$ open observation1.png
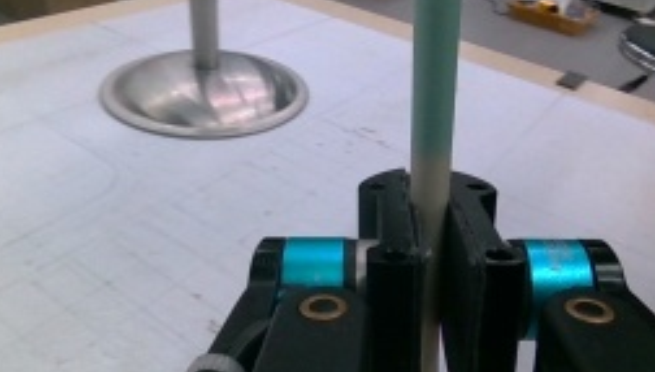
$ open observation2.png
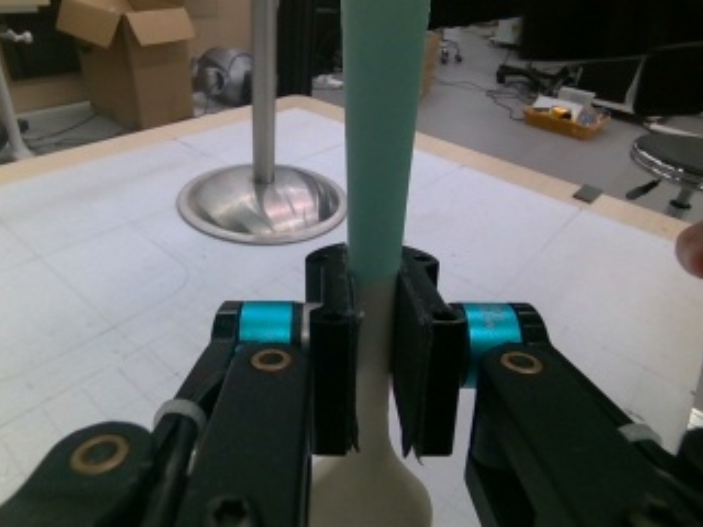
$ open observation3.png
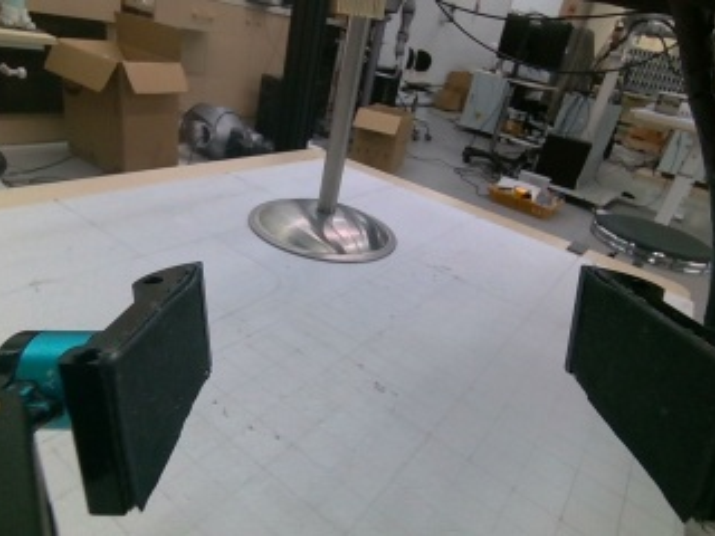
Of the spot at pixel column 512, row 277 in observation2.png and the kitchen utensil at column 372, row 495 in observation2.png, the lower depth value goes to the kitchen utensil at column 372, row 495 in observation2.png.
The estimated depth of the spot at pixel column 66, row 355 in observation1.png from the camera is 22.2 cm.
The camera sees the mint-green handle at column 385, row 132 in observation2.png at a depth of 6.3 cm.
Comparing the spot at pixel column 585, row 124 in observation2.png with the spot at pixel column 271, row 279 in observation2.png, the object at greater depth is the spot at pixel column 585, row 124 in observation2.png.
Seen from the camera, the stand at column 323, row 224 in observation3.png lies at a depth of 46.6 cm.
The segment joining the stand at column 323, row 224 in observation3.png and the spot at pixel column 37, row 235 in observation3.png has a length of 23.8 cm.
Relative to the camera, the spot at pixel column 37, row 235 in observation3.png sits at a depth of 36.0 cm.
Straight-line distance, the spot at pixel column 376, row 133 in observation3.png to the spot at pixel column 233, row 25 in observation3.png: 104.9 cm.
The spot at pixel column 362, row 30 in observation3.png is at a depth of 39.6 cm.
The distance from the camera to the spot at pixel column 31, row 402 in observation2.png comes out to 22.0 cm.
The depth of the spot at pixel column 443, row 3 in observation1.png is 6.2 cm.
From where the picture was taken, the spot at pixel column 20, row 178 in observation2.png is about 41.5 cm away.
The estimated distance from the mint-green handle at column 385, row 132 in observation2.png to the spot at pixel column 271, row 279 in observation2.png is 26.9 cm.
